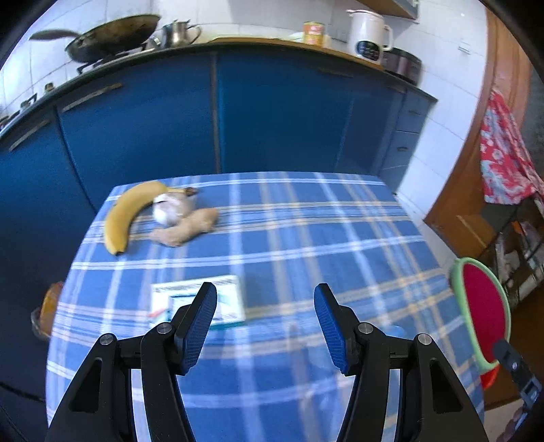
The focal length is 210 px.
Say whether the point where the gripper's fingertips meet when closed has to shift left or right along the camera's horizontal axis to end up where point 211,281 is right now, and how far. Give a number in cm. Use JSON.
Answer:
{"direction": "left", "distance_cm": 5.5}

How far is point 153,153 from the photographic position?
434 mm

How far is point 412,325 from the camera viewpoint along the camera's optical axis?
7.28 inches

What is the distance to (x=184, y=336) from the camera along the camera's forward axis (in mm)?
70

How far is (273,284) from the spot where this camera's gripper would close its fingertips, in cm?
9.4

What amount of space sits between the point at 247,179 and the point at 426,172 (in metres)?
1.31

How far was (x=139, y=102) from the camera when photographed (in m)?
0.33

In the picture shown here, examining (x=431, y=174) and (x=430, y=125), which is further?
(x=431, y=174)

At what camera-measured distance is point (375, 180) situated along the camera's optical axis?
0.39m

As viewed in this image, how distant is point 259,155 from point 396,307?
0.54m

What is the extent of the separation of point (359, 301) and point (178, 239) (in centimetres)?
22.5

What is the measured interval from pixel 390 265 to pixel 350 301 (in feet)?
0.28

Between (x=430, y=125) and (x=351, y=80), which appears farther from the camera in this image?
(x=430, y=125)

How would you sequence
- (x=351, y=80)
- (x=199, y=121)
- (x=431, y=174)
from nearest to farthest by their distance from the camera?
(x=199, y=121) < (x=351, y=80) < (x=431, y=174)

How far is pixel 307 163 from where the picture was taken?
0.72 metres

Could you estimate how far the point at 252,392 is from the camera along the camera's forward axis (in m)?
0.14

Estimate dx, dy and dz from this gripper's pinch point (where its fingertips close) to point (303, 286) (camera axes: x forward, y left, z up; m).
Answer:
(0.091, -0.040, -0.024)

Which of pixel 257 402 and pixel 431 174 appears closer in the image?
pixel 257 402

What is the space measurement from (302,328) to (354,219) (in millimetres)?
186

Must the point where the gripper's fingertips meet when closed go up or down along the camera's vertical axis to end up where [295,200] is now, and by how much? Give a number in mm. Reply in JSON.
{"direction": "up", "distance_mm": 84}

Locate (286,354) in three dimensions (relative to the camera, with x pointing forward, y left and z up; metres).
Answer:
(0.170, -0.018, -0.113)

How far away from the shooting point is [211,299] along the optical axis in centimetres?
10.8

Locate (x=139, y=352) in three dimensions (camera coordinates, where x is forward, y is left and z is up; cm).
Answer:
(6.2, 5.1, -4.8)

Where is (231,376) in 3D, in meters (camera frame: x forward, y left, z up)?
(0.153, 0.032, -0.128)

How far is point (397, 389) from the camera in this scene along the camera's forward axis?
0.14 metres

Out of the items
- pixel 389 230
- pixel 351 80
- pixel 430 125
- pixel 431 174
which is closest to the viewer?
pixel 389 230

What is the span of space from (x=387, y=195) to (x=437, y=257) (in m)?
1.03
